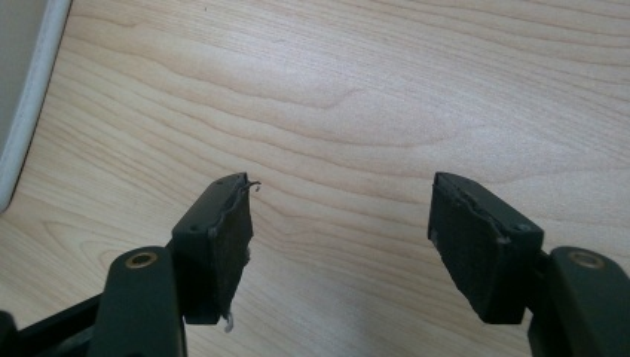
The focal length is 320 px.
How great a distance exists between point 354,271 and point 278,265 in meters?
0.04

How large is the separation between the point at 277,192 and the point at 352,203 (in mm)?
37

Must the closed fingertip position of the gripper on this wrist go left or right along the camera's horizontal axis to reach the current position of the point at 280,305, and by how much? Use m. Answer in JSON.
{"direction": "left", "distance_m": 0.025}

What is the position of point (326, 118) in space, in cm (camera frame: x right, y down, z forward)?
(0.5, -2.8, 15.1)

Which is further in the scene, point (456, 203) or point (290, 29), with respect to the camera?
point (290, 29)

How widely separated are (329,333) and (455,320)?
5.5 cm

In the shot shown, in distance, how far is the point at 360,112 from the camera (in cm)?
14.7

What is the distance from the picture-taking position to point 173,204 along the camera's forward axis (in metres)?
0.17

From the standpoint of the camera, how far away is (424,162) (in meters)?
0.14

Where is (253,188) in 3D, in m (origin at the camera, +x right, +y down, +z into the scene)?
(-0.030, 0.005, 0.159)

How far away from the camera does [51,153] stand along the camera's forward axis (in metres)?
0.19

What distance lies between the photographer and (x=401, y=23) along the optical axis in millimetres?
143

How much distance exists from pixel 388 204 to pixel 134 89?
0.15 m

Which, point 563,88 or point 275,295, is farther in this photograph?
point 275,295

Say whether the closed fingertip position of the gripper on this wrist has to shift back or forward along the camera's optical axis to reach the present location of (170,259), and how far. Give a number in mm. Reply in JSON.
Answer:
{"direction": "back", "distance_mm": 46}

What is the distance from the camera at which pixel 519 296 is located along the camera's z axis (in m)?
0.07

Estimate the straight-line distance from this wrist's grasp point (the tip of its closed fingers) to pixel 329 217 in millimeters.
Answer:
38

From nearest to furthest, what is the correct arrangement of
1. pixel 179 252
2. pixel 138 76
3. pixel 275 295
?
pixel 179 252 → pixel 275 295 → pixel 138 76

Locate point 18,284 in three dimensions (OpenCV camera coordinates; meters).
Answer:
(-0.181, 0.065, 0.197)

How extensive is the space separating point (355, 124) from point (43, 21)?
0.19 meters

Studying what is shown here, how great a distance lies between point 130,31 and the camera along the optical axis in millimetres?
183

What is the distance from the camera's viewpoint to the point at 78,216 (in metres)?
0.19

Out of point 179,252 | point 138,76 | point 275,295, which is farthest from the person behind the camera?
point 138,76

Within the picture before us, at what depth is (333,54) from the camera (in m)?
0.15

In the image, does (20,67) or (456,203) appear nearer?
(456,203)

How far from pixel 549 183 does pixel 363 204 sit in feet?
0.24

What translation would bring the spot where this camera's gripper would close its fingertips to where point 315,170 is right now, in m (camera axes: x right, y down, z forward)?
(-0.008, -0.010, 0.039)
